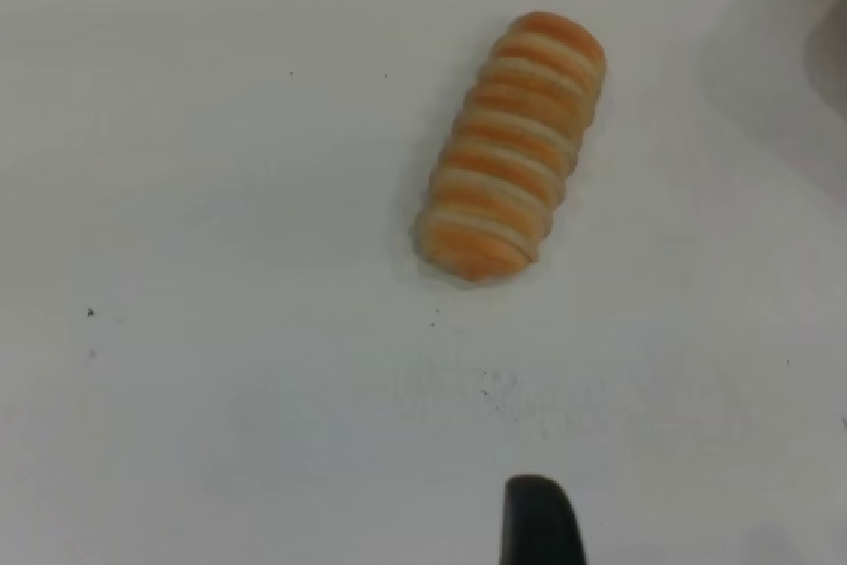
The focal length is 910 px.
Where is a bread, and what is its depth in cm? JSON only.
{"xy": [498, 187], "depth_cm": 44.1}
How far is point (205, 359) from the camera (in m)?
0.445
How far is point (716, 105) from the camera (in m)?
0.510
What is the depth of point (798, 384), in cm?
46.6
